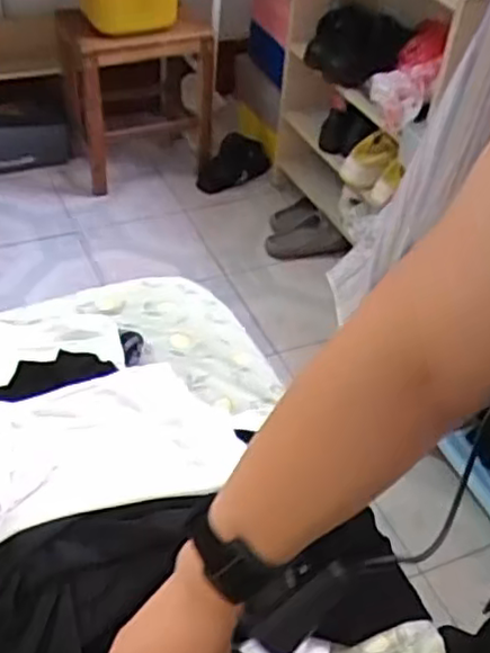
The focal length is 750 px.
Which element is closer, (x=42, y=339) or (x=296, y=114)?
(x=42, y=339)

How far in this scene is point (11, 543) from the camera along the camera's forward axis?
1.951 feet

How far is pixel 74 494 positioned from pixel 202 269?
4.197 ft

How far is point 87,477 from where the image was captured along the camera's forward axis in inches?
25.75

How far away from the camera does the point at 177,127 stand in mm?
2128

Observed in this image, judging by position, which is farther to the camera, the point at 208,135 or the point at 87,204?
the point at 208,135

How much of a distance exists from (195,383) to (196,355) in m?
0.045

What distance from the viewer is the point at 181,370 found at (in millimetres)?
860

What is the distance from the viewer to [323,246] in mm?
1952

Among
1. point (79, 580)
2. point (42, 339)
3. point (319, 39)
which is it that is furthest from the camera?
point (319, 39)

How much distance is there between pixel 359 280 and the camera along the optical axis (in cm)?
152.8

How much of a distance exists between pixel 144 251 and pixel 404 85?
73.9cm

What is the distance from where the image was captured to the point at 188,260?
1.890 m

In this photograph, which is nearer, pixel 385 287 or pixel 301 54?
pixel 385 287

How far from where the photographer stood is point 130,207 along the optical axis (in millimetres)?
2042

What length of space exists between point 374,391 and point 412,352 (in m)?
0.032

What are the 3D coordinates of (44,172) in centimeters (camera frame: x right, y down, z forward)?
(-55.8, -42.4, 212.4)

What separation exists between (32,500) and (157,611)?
8.74 inches

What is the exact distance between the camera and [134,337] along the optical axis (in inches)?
34.23

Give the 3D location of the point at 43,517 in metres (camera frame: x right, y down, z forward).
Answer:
(-0.169, 0.160, 0.614)

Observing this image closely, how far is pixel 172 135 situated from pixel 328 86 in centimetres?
47.2

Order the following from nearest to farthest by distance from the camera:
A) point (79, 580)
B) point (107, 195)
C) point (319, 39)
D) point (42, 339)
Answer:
point (79, 580)
point (42, 339)
point (319, 39)
point (107, 195)

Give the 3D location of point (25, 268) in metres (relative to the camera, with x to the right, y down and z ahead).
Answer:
(-0.545, -0.142, 1.872)
